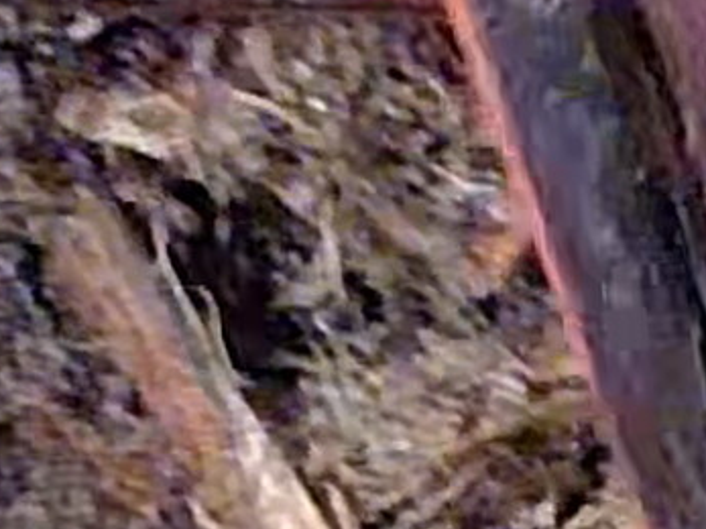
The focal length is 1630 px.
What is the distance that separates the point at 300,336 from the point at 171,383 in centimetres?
2.7

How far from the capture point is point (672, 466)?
0.744 feet

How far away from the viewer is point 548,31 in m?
0.236

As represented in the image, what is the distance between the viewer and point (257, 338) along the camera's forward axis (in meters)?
0.323

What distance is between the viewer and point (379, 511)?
0.995 ft

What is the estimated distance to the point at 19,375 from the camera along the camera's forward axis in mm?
335

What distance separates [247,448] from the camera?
30.8cm

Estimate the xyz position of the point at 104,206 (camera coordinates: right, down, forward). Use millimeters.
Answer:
(-47, -11, 319)

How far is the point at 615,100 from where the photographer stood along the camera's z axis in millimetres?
236

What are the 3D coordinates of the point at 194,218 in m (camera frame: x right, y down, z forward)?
(-0.030, -0.009, 0.318)

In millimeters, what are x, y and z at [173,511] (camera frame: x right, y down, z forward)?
(-35, 48, 322)

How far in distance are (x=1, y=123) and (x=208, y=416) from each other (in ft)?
0.223

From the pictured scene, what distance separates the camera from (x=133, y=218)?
318 millimetres

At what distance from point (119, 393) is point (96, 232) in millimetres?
32

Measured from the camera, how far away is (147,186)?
0.319 metres
